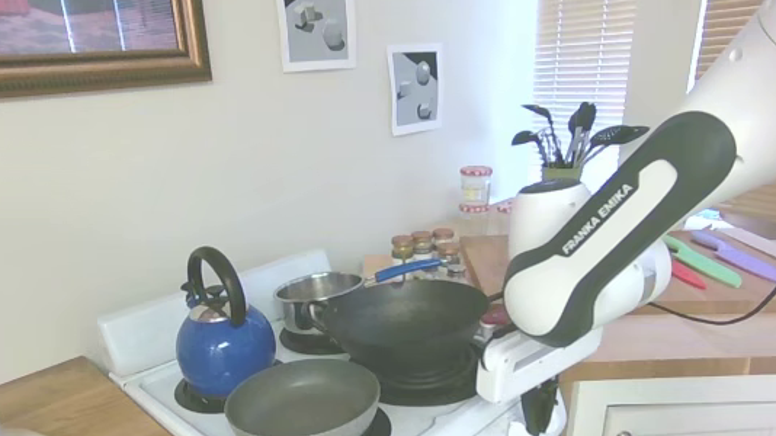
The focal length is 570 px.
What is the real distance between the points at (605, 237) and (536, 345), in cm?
24.6
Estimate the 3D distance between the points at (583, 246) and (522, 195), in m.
0.160
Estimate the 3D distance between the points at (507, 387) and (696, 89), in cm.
37.8
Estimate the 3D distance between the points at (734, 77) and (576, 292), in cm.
19.4
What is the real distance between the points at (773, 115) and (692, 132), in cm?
4.6
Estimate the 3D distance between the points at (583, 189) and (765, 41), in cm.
23.8
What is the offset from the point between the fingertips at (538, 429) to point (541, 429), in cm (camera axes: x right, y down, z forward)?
-0.2, -0.4, -1.6
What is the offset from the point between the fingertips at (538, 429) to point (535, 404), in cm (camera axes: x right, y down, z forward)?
-1.7, -4.1, -3.7
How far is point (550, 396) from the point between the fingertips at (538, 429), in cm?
6.0
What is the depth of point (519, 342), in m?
0.678
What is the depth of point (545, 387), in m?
0.743
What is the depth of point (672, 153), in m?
0.415
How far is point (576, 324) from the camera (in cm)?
52.2
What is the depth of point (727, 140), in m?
0.394
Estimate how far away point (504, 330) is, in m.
0.676
